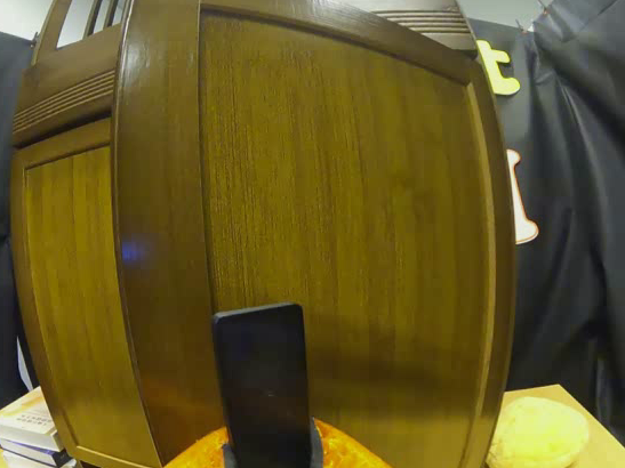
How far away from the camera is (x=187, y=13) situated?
0.464 ft

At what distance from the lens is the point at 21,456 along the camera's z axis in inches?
14.96

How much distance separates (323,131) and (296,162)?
0.089 ft

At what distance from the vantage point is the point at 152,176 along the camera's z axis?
0.135m

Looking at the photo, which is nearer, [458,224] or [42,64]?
[458,224]

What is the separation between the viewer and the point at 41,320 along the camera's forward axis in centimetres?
35.0

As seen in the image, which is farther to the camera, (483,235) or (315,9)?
(483,235)

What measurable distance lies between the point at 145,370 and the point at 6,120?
4.087 feet

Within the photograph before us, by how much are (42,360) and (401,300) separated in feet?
1.460

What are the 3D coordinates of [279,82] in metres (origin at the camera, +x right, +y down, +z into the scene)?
(-0.015, -0.089, 0.174)

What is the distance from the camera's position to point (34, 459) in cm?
37.9

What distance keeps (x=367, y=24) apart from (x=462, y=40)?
13.0cm

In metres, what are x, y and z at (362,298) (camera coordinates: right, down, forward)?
(0.028, 0.040, 0.200)

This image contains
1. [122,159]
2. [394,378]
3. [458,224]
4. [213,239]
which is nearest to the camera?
[122,159]

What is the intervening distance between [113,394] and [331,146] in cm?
38.6

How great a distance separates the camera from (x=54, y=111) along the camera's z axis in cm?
34.2

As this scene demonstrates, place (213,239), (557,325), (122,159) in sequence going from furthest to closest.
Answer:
(557,325) → (213,239) → (122,159)

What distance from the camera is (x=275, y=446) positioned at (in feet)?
0.356

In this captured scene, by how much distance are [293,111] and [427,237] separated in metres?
0.121

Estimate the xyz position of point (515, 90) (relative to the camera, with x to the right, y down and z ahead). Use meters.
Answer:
(0.675, -0.549, 0.997)

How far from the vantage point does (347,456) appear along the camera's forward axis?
10.1cm

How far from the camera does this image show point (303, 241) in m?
0.183

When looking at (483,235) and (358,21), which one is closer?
(358,21)
